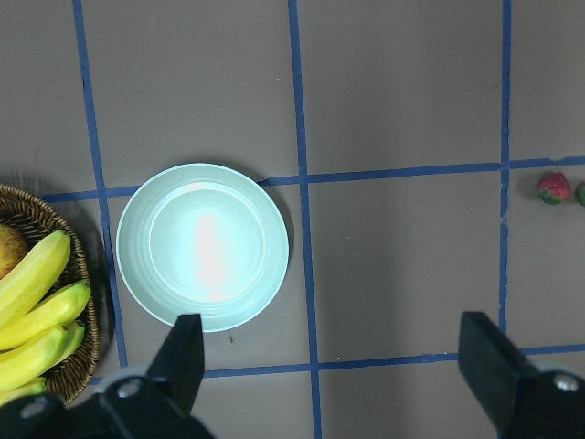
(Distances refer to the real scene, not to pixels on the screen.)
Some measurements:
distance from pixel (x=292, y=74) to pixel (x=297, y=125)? 57 mm
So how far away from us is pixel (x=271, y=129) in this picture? 493 mm
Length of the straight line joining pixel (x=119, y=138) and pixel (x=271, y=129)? 176 mm
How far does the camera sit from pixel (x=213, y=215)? 503 mm
